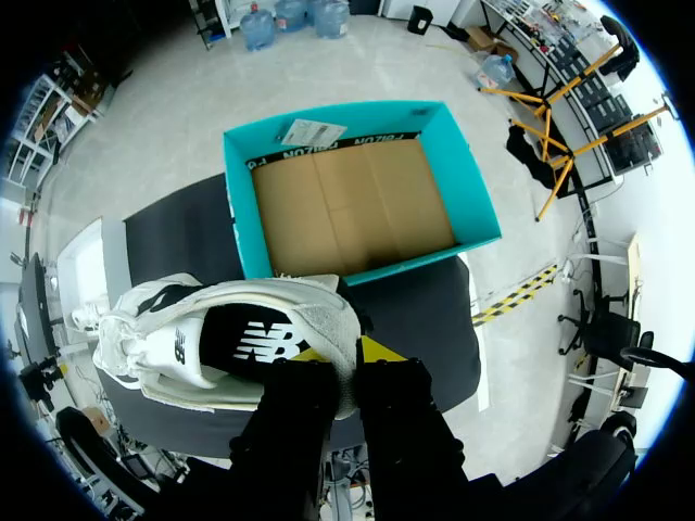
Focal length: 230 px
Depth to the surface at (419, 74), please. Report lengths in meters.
It's roughly 1.42 m from the lens.
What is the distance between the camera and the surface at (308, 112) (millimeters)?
About 314 mm from the camera.
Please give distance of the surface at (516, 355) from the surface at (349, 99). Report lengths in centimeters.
Around 227 cm, point to point.
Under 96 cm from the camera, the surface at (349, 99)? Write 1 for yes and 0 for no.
0
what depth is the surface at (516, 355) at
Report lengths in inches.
I'd say 52 in.
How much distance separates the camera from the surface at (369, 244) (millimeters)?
453 mm from the camera.
